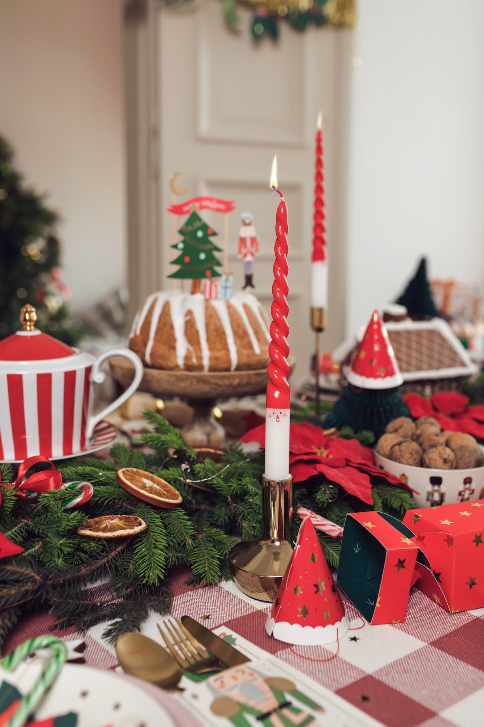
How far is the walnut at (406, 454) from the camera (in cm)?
71.3
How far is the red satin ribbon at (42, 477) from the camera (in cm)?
62.7
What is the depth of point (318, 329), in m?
1.006
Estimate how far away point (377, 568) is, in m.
0.539
